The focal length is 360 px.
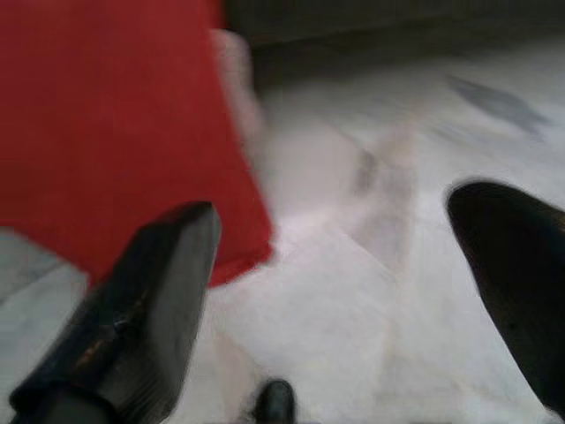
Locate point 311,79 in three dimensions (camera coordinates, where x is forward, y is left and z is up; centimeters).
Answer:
(85.1, -7.1, 31.6)

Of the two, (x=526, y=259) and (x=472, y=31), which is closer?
(x=526, y=259)

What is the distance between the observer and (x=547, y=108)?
816mm

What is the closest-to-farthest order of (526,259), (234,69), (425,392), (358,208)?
(526,259) → (234,69) → (425,392) → (358,208)

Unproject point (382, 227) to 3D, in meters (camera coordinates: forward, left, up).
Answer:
(0.703, -0.200, -0.033)

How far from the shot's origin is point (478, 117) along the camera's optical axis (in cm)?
81.3

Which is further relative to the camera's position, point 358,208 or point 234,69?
point 358,208

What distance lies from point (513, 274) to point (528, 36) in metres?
1.03

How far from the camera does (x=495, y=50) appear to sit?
0.85 metres

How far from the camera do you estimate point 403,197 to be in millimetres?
736

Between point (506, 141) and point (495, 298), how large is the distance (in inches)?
34.30

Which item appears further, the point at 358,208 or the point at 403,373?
the point at 358,208

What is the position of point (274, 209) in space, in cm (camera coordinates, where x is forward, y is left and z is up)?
(73.0, 1.6, 0.2)

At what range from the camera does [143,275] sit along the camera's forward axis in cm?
6.1

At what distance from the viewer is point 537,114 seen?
81.4cm

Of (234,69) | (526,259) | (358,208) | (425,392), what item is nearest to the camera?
(526,259)

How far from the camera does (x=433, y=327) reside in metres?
0.63

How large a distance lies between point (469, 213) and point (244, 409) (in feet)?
2.09

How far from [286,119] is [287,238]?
0.978 ft

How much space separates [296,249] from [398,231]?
8.09 inches

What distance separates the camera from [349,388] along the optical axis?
2.012 ft

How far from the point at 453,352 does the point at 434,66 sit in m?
0.64

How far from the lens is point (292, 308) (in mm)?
657
